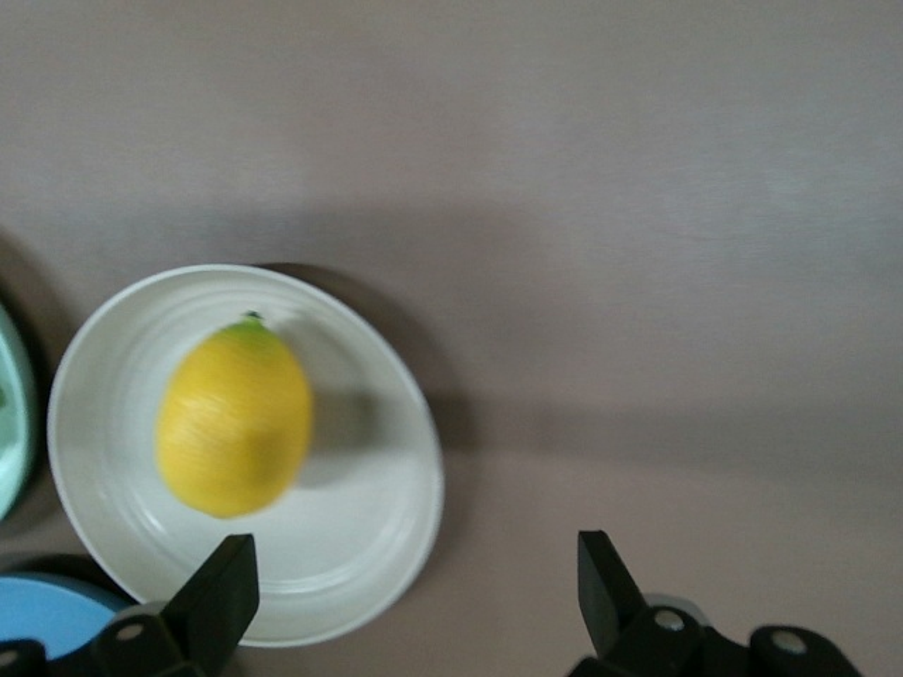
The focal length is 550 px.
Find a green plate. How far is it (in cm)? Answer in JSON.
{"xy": [17, 377], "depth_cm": 26.9}
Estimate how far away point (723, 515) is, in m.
0.267
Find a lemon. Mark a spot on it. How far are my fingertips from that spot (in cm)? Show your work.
Where the fingertips would meet: at (419, 539), depth: about 16.4 cm
Lemon: at (236, 409), depth: about 21.8 cm
Forward = object depth - fingertip depth = 21.8 - 16.4 = 5.4 cm
Right of the fingertips: about -7.7 cm
Down from the fingertips: about -3.2 cm
Distance = sqrt(forward^2 + right^2 + down^2) = sqrt(5.4^2 + (-7.7)^2 + (-3.2)^2) = 9.9 cm
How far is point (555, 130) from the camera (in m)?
0.239
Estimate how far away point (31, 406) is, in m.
0.281
